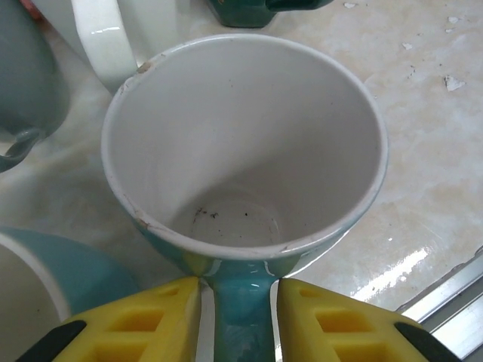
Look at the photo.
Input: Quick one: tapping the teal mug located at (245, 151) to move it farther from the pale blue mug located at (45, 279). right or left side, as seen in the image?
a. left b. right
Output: a
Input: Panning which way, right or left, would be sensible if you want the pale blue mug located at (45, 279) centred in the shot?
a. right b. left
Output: b
